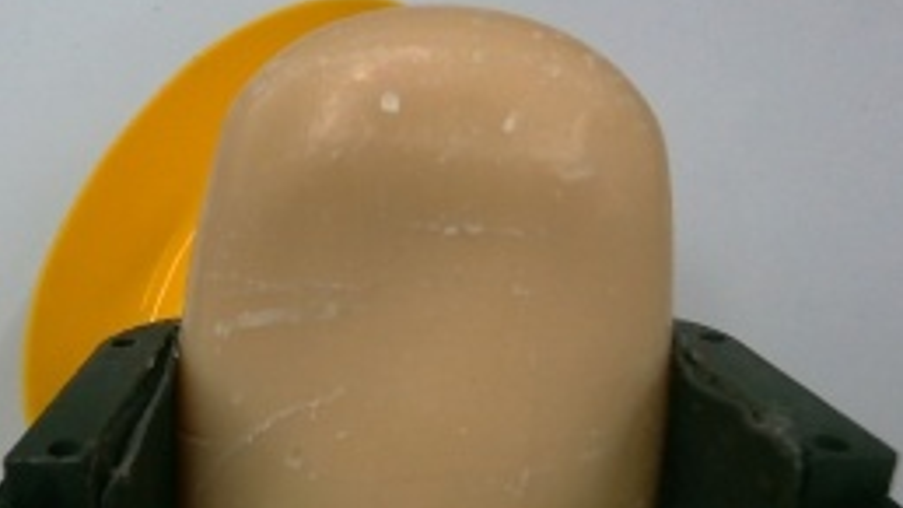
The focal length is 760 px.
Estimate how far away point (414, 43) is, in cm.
7.7
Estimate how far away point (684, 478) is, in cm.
8.4
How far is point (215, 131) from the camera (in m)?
0.175
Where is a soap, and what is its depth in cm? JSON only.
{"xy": [425, 313], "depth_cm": 7.8}
